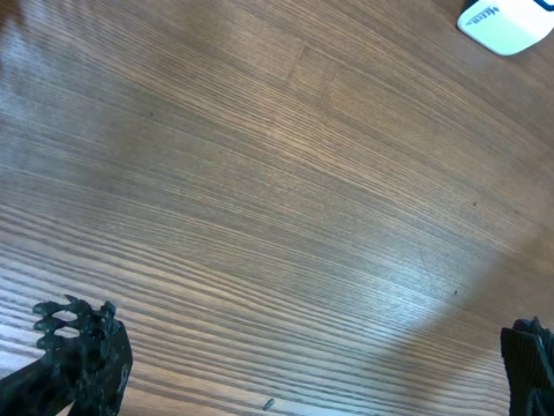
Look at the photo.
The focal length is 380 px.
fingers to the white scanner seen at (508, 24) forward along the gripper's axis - 36.4 cm
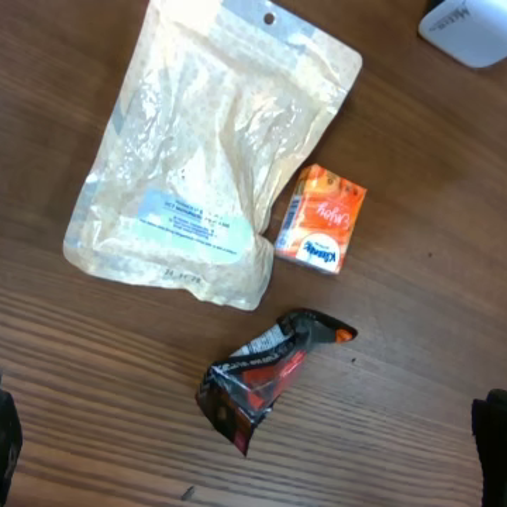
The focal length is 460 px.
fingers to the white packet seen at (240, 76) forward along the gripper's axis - 27.7 cm
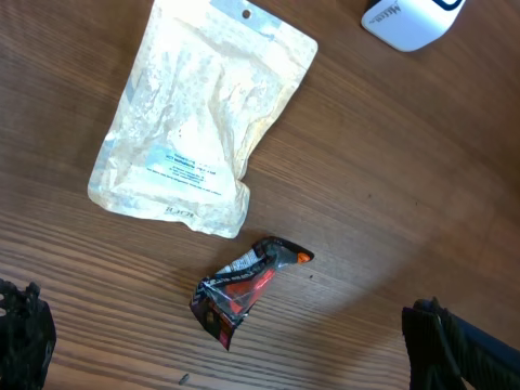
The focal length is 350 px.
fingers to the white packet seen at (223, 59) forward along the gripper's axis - 27.6 cm
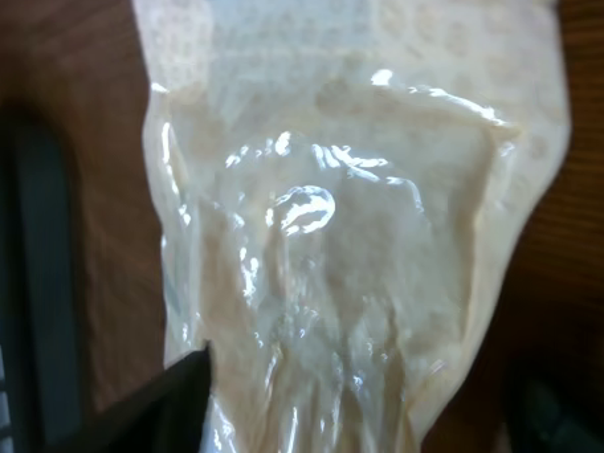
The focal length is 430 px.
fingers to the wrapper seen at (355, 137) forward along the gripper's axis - 1.1 cm
